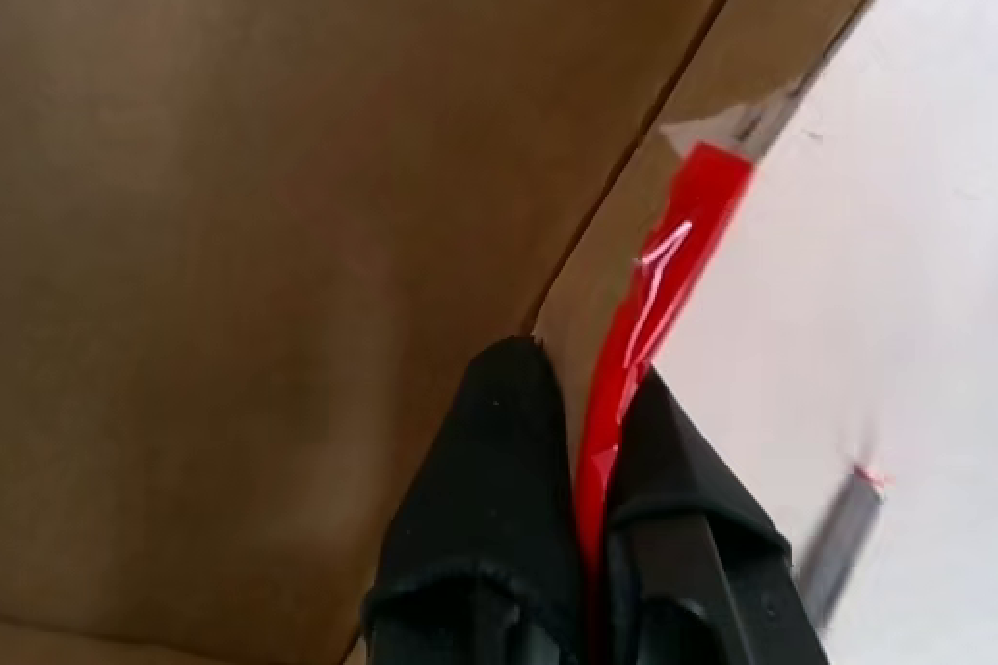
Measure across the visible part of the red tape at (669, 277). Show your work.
Physical span ≈ 3.3 cm
Opposite edges: (576, 514), (722, 147)
Span in the image = √((722 - 576)² + (514 - 147)²) = 395 px
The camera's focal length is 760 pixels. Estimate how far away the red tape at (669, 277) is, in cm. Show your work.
Depth = focal length × physical span / span in the image = 760 × 3.3 / 395 = 6.3 cm
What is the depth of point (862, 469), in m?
0.189
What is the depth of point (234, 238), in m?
0.124
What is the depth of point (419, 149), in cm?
12.5
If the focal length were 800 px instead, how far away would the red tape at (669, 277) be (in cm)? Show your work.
Depth = focal length × physical span / span in the image = 800 × 3.3 / 395 = 6.7 cm
